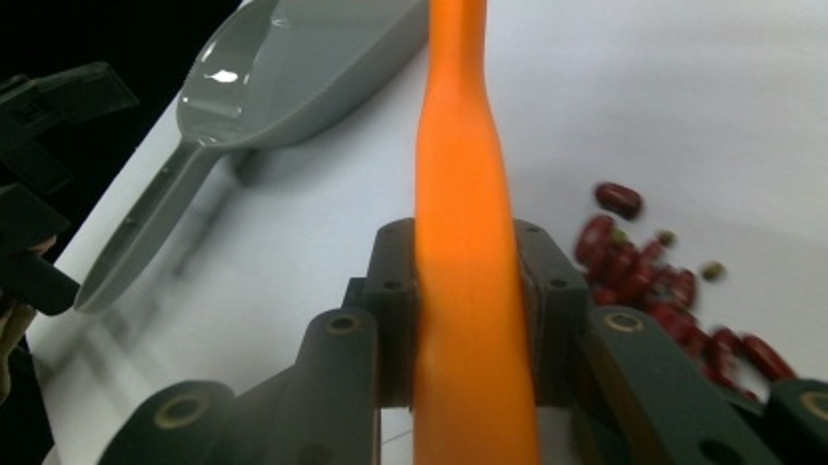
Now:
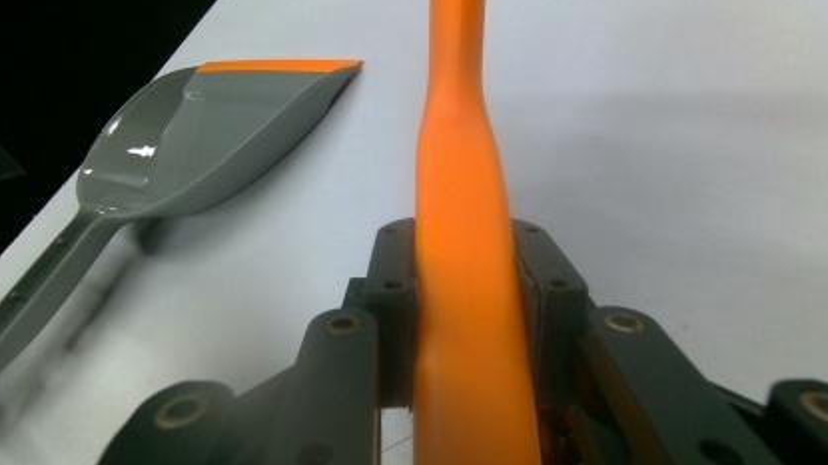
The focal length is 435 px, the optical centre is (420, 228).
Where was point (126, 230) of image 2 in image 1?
[225, 161]
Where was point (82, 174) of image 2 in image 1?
[181, 102]
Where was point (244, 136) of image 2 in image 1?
[337, 63]
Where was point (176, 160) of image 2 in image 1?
[267, 91]
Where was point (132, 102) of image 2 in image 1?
[225, 27]
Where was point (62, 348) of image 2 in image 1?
[172, 274]
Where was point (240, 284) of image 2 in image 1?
[339, 220]
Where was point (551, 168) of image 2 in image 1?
[727, 93]
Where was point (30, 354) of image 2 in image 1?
[145, 277]
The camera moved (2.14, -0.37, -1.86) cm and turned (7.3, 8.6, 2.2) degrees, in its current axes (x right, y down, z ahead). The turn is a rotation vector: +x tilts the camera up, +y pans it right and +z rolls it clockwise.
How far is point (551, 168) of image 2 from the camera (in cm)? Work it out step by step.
Match in image 1: (727, 93)
Lens distortion: small
Corrected for the turn = (727, 93) rotated by (-7.3, -8.6, -2.2) degrees = (627, 151)
Disparity in x = 627 − 551 = 76 px
Pixels from centre = 627 − 420 = 207 px
Depth = (focal length × move right − pixels from centre × move ahead) ÷ disparity = (435 × 2.14 − 207 × (-1.86)) ÷ 76 = (930.9 − (-385.02)) ÷ 76 = 1315.92 ÷ 76 = 17.3 cm
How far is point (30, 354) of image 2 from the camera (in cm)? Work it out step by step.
Match in image 1: (145, 277)
Lens distortion: small
Corrected for the turn = (145, 277) rotated by (-7.3, -8.6, -2.2) degrees = (37, 357)
Disparity in x = 37 − 30 = 7 px, too small to triangulate
Depth by eye ≈ 26.3 cm
